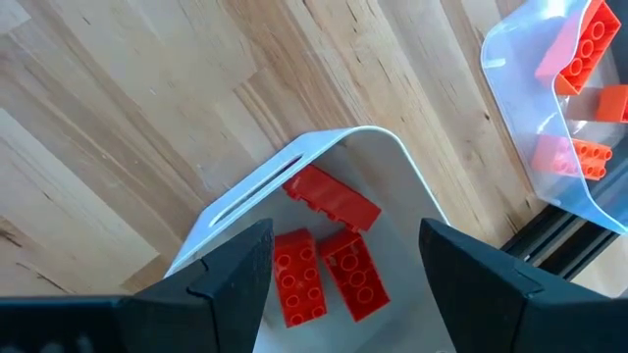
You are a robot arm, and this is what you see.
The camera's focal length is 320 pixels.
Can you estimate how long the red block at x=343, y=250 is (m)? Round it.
0.07 m

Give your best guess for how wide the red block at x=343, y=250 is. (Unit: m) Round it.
0.03 m

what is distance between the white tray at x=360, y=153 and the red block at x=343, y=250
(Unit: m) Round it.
0.07 m

